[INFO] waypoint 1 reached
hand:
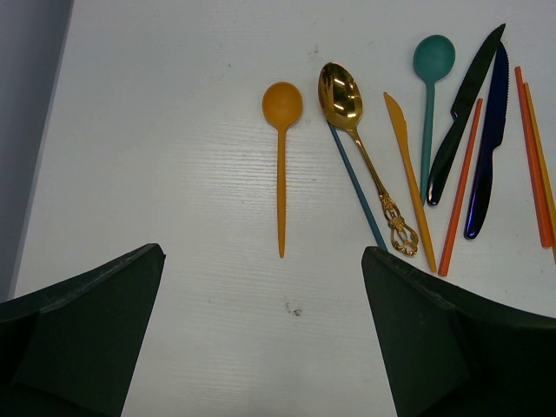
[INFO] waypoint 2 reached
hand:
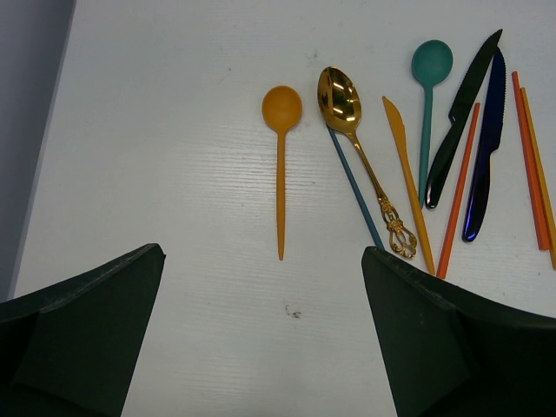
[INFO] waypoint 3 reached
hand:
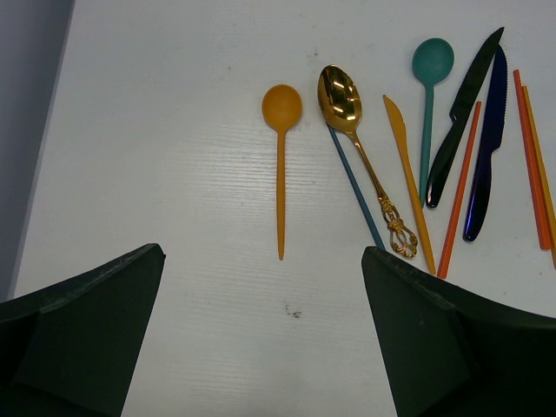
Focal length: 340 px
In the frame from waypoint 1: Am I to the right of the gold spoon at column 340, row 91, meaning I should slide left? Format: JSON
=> {"answer": false}
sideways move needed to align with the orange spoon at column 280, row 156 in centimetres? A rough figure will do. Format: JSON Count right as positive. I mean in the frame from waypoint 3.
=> {"right_cm": 1}
